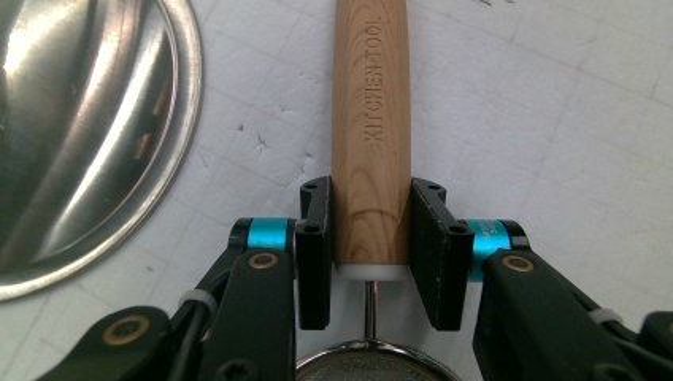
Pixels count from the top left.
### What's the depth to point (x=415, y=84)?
Looks like 4.6 inches.

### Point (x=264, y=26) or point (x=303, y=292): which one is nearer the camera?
Point (x=303, y=292) is the nearer one.

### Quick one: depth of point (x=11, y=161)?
Approximately 4.3 inches.

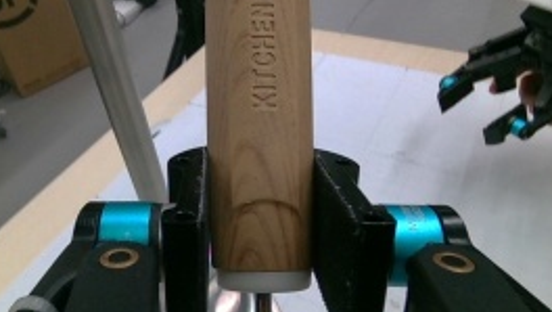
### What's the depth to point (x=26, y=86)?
Looks like 69.9 inches.

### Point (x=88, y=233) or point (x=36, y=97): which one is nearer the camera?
Point (x=88, y=233) is the nearer one.

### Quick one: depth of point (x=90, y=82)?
Approximately 73.6 inches.

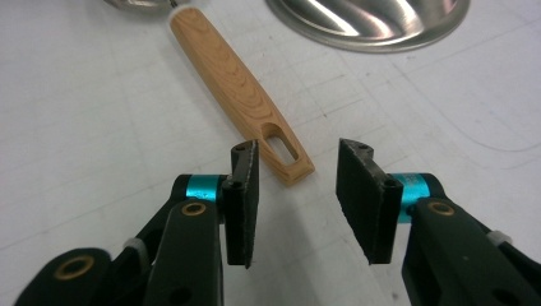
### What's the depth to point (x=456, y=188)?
Looks like 5.1 inches.

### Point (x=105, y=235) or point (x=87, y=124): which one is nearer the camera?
Point (x=105, y=235) is the nearer one.

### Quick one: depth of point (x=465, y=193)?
Approximately 5.1 inches.

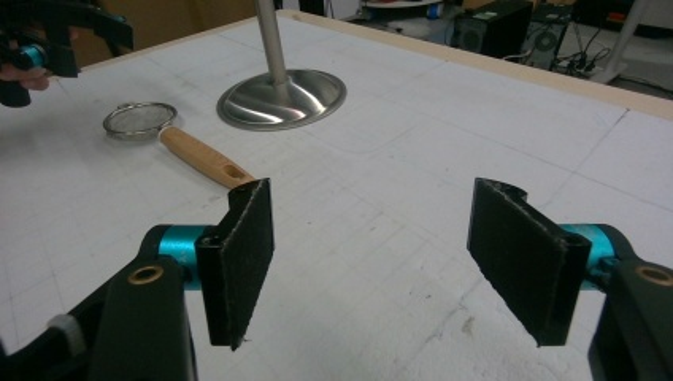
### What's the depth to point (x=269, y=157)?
Looks like 12.2 inches.

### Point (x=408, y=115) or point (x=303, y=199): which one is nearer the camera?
Point (x=303, y=199) is the nearer one.

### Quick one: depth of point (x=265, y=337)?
Approximately 7.3 inches.

